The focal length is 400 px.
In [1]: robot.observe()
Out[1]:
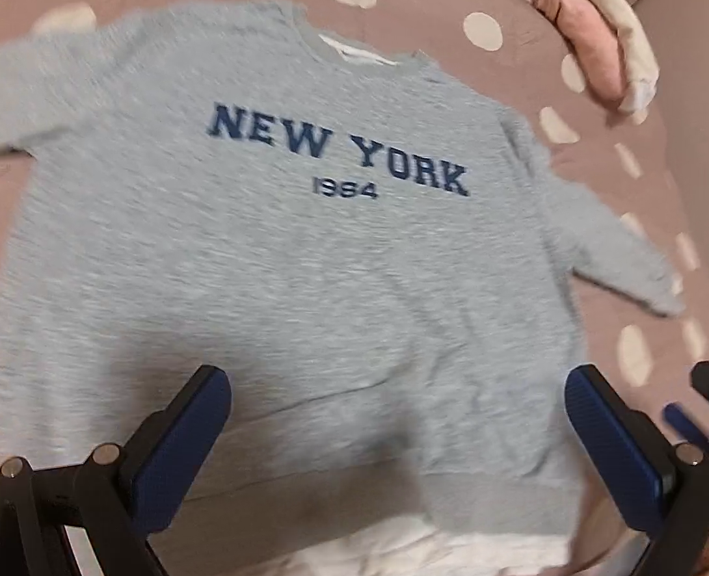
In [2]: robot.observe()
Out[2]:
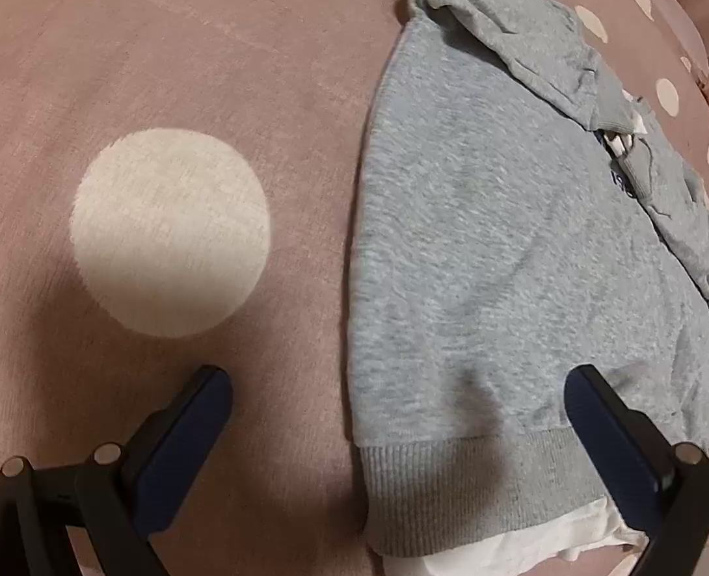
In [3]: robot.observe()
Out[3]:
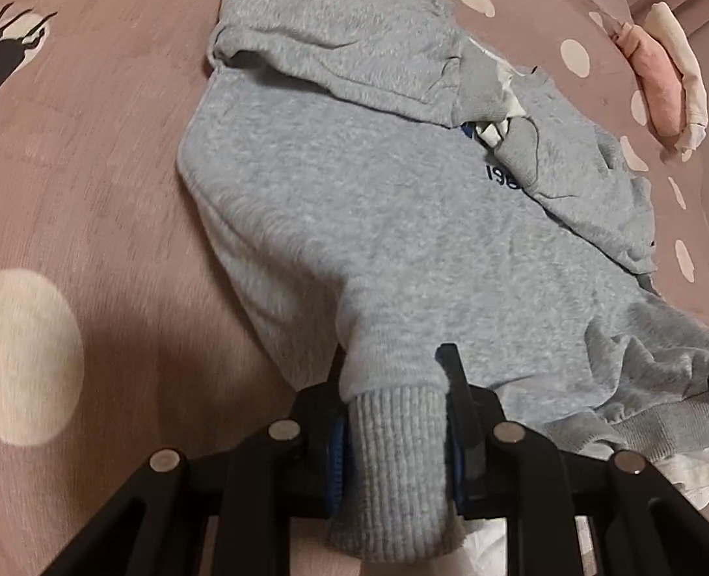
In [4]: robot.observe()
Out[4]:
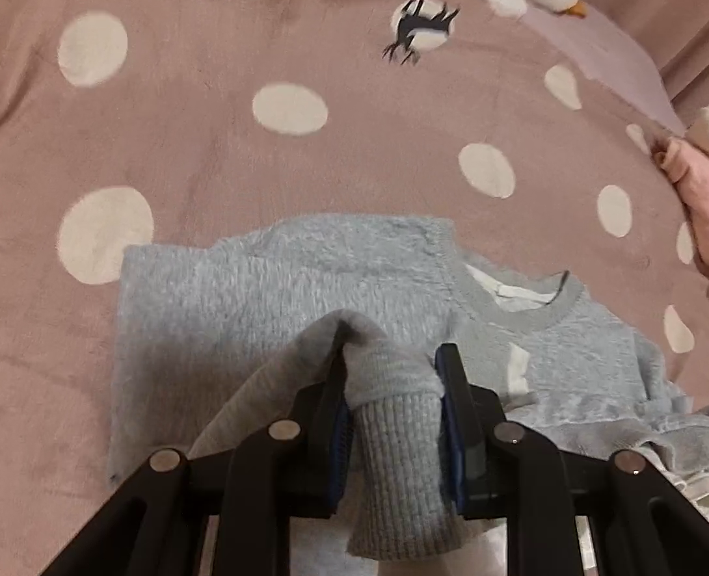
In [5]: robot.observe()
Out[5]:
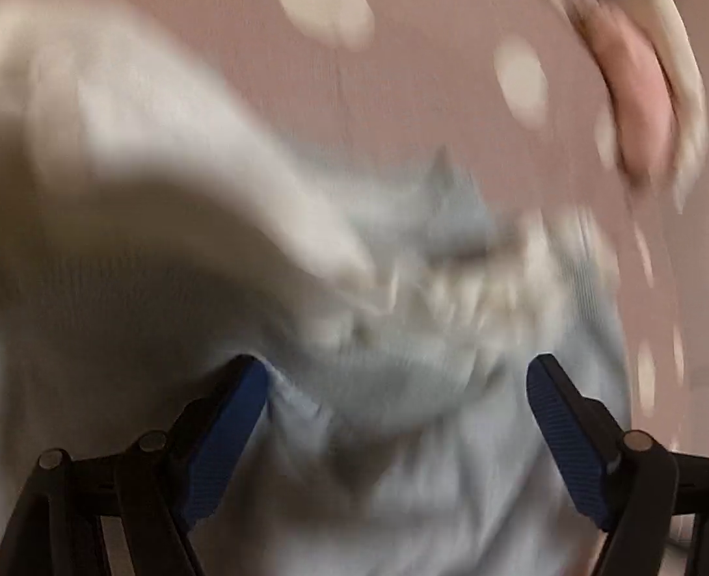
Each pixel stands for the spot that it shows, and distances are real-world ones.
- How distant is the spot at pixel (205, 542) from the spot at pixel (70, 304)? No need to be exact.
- 89mm
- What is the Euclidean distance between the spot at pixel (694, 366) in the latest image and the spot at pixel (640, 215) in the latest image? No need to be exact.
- 634mm
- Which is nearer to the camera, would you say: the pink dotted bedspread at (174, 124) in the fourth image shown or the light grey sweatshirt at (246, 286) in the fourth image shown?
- the light grey sweatshirt
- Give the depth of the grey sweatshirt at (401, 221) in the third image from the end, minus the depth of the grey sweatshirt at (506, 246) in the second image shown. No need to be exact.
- 46mm
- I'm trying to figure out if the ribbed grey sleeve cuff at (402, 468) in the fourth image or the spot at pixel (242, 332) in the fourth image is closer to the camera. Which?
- the ribbed grey sleeve cuff at (402, 468) in the fourth image
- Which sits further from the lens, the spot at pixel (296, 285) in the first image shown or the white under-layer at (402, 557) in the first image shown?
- the spot at pixel (296, 285) in the first image shown
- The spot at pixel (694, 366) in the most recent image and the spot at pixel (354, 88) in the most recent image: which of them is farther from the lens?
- the spot at pixel (694, 366) in the most recent image
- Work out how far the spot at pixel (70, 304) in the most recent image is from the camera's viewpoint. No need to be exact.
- 100mm
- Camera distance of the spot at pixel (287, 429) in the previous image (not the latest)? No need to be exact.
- 82mm
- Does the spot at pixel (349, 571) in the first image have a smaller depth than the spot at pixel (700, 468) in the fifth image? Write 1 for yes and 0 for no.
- 0
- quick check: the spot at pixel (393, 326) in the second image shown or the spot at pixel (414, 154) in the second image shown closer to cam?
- the spot at pixel (393, 326) in the second image shown
